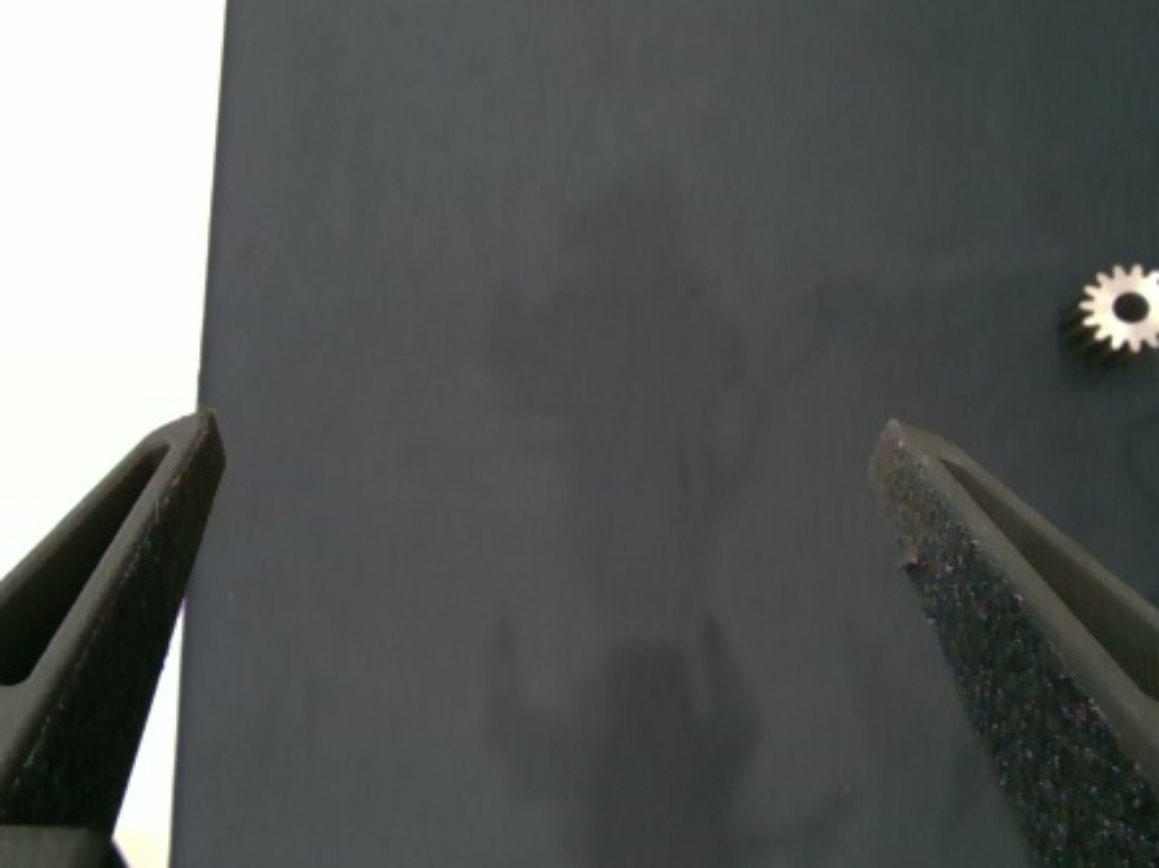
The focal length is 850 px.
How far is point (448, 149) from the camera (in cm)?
49.9
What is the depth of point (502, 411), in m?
0.468
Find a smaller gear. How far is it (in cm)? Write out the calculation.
Location: (1129, 315)
Opposite edges: (1090, 283), (1155, 348)
Apparent size = sqrt((1155 - 1090)^2 + (348 - 283)^2) = 92 px
Real size ≈ 4.0 cm
Distance = focal length * real size / apparent size = 850 * 4.0 / 92 = 37.0 cm
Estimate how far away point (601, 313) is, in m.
0.466
